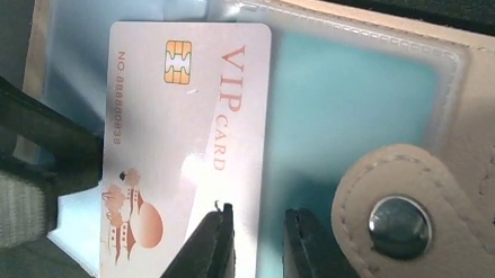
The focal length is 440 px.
fingertips → the white credit card seen at (187,81) - 4.2 centimetres
fingertips to the card holder seen at (365,81) - 2.1 centimetres to the right; 3.2 centimetres up; 1.1 centimetres forward
